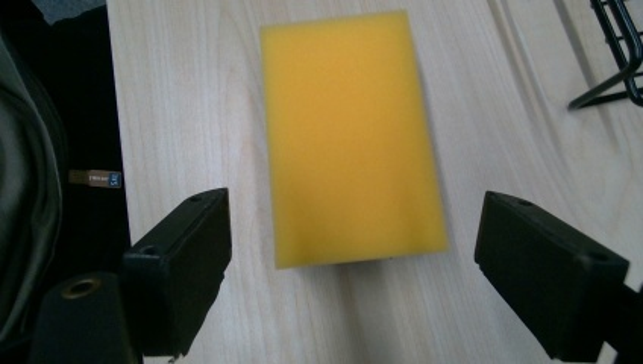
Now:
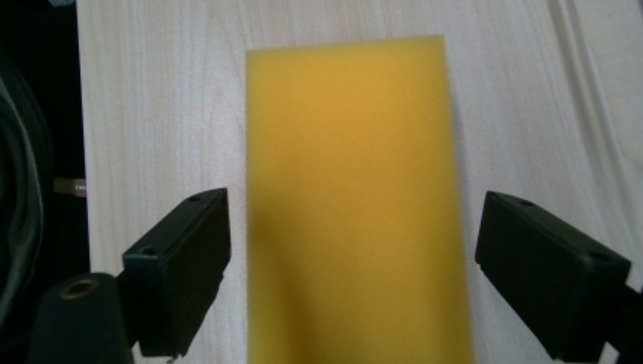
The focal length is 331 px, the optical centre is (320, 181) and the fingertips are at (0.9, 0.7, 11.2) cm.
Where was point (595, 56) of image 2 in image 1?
[522, 31]
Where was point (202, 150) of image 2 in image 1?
[221, 136]
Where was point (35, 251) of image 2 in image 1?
[55, 234]
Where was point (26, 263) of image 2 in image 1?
[47, 244]
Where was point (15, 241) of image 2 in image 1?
[38, 224]
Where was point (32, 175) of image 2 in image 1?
[52, 165]
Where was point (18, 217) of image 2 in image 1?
[40, 203]
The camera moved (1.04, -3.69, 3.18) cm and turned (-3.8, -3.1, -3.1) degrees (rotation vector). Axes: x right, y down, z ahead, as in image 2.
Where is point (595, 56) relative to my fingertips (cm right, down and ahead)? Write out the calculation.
Same point in image 1: (522, 31)
Lens distortion: small
Corrected for the turn = (522, 31) rotated by (3.8, 3.1, 3.1) degrees = (564, 10)
Shift in y = 10 - 56 = -46 px
Pixels from centre = 10 - 181 = -171 px
Depth = (focal length * move down - pixels from centre * move ahead) / shift = (331 * (-3.69) - (-171) * 3.18) / (-46) = (-1221.39 - (-543.78)) / (-46) = -677.61 / (-46) = 14.7 cm
Right of the camera = (x - centre x) * depth / focal length = (595 - 320) * 14.7 / 331 = 12.2 cm
Down from the camera = (y - centre y) * depth / focal length = (56 - 181) * 14.7 / 331 = -5.6 cm
Offset = (right, down, depth) - fingertips = (12.2, -5.6, 14.7) - (0.9, 0.7, 11.2) = (11.3, -6.3, 3.5) cm
Between the fingers? no
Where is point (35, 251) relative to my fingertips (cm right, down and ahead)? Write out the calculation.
Same point in image 1: (55, 234)
Lens distortion: small
Corrected for the turn = (55, 234) rotated by (3.8, 3.1, 3.1) degrees = (83, 197)
Shift in y = 197 - 251 = -54 px
Pixels from centre = 197 - 181 = 16 px
Depth = (focal length * move down - pixels from centre * move ahead) / shift = (331 * (-3.69) - 16 * 3.18) / (-54) = (-1221.39 - 50.88) / (-54) = -1272.27 / (-54) = 23.6 cm
Right of the camera ~ -20.6 cm
Down from the camera ~ 5.0 cm
Offset = (right, down, depth) - fingertips = (-20.6, 5.0, 23.6) - (0.9, 0.7, 11.2) = (-21.5, 4.3, 12.4) cm
Between the fingers? no
